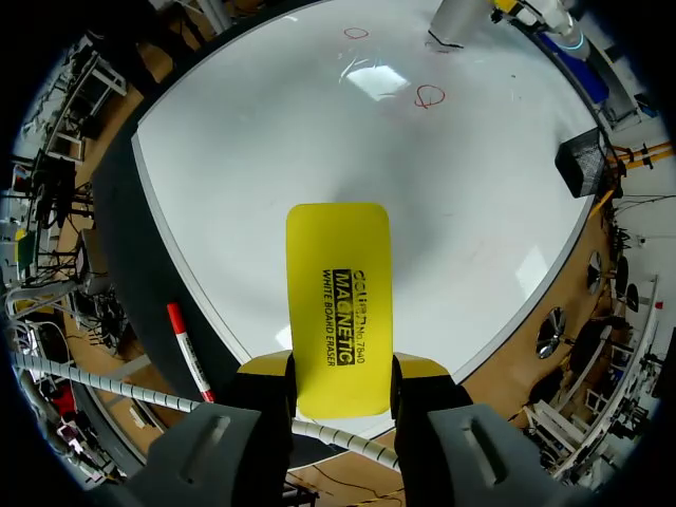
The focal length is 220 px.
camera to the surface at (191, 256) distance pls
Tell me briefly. 203 mm or so.
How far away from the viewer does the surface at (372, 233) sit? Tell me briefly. The depth is 95 mm.
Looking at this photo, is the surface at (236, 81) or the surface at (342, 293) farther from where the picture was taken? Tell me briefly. I think the surface at (236, 81).
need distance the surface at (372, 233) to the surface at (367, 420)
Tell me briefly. I'd say 224 mm.
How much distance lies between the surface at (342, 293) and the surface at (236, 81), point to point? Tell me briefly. Approximately 302 mm.
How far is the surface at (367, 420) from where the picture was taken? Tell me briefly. It's 204 mm away.
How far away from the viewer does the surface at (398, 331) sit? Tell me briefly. Estimated at 202 mm.
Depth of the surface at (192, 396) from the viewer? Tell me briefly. Approximately 213 mm.
